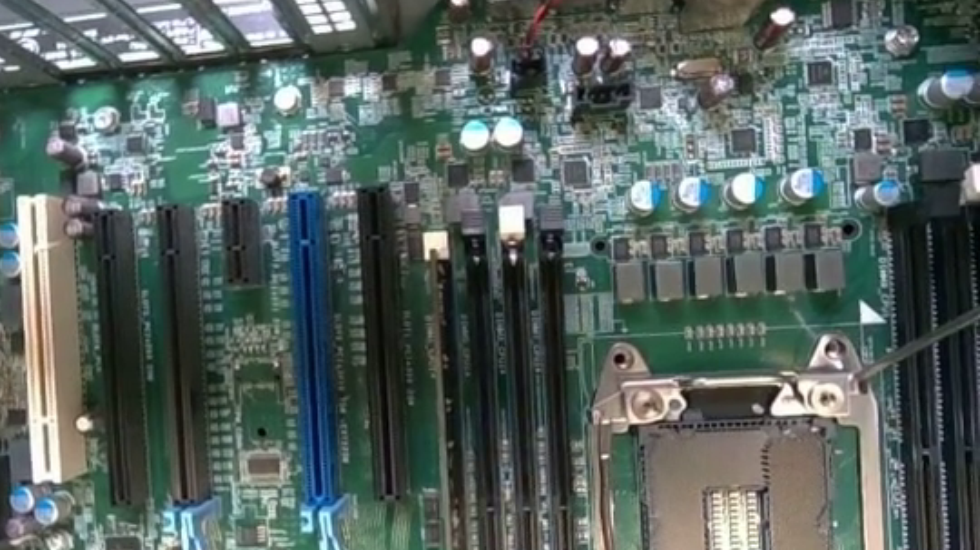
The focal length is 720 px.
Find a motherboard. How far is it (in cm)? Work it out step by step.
Location: (360, 324)
Endpoints: (2, 325), (930, 325)
Apparent size = 930 - 2 = 928 px
Physical size ≈ 26.9 cm
Distance from the camera = focal length × physical size / apparent size = 720 × 26.9 / 928 = 20.9 cm
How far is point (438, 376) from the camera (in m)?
0.21
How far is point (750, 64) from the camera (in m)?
0.20
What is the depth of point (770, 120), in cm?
19.7
